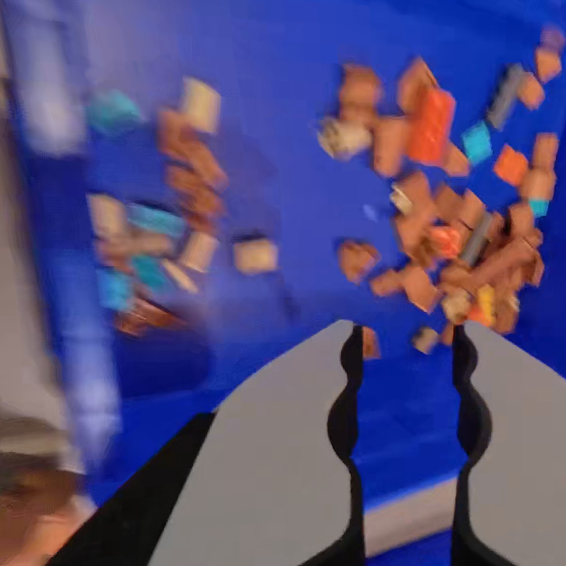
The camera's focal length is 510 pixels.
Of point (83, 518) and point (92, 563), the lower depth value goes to point (92, 563).
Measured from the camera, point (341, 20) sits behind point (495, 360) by 0.140 meters.
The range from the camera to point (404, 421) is 0.263 meters.
